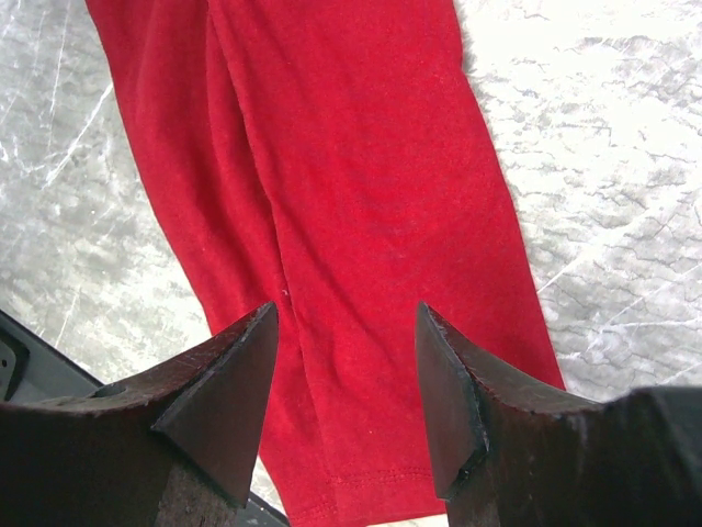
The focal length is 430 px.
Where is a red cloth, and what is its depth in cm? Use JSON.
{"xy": [310, 139], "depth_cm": 24.8}
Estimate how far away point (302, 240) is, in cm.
25.0
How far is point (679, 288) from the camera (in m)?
0.212
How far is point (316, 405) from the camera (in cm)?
25.6
